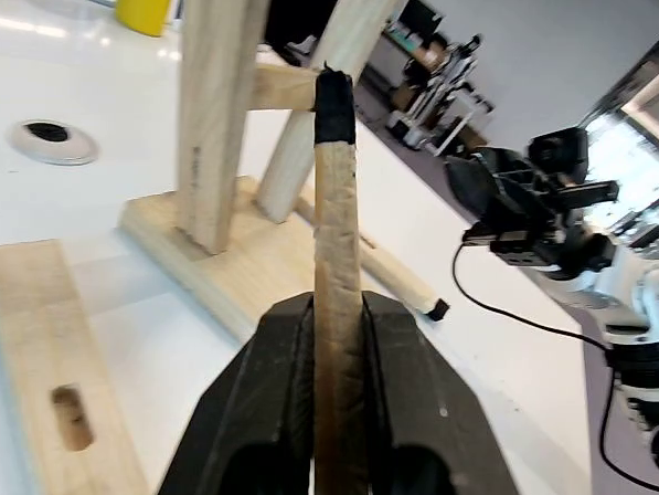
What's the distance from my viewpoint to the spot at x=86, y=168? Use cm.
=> Somewhere near 28.3 cm.
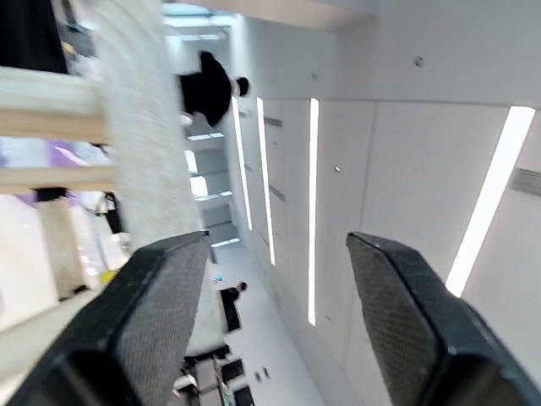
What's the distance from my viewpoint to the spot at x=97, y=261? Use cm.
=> Somewhere near 61.4 cm.
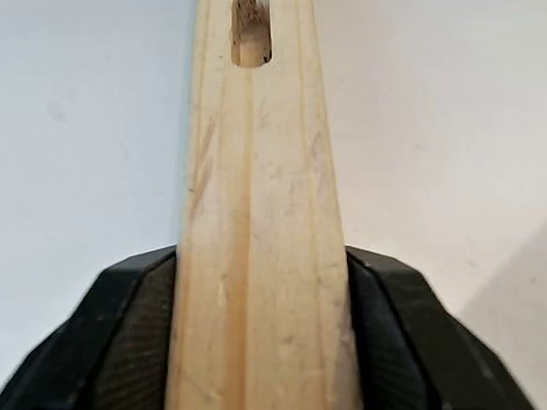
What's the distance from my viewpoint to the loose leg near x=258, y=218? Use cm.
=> Somewhere near 8.7 cm.
